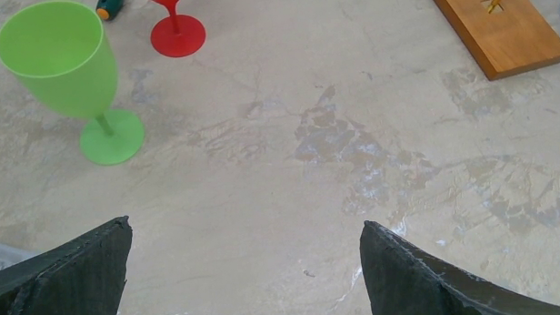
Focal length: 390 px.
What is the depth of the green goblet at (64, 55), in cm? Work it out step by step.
Physical size: about 18.0 cm
Endpoints: (23, 9), (142, 142)
Size in the image = sqrt((142 - 23)^2 + (142 - 9)^2) = 178 px
Depth = focal length * physical size / size in the image = 390 * 18.0 / 178 = 39.4 cm
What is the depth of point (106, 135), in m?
0.46
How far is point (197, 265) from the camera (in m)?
0.40
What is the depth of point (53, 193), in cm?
42.9
